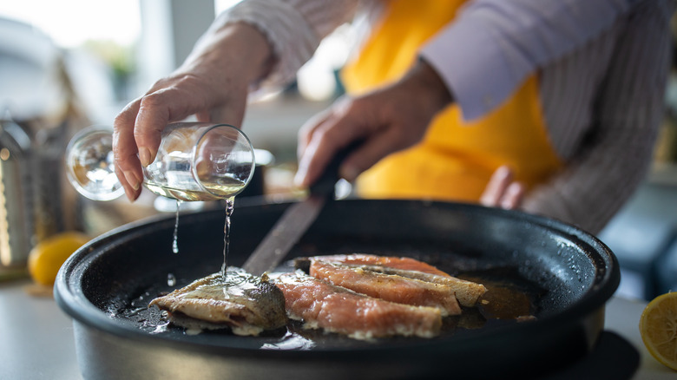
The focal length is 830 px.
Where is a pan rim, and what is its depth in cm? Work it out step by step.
Position in the image: (553, 321)
Edges: (58, 299), (618, 282)
Apparent span = sqrt((618 - 58)^2 + (299 - 282)^2) = 560 px
Actual span: about 34.2 cm
Distance from the camera = focal length * actual span / apparent span = 830 * 34.2 / 560 = 50.7 cm
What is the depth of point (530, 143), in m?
0.973
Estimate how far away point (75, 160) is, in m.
0.642
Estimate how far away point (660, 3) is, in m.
0.890
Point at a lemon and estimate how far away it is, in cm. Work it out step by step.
Position in the image: (53, 255)
Edges: (30, 276), (81, 232)
Apparent span = sqrt((81 - 30)^2 + (276 - 232)^2) = 67 px
Actual span: about 6.3 cm
Distance from the camera = focal length * actual span / apparent span = 830 * 6.3 / 67 = 78.0 cm
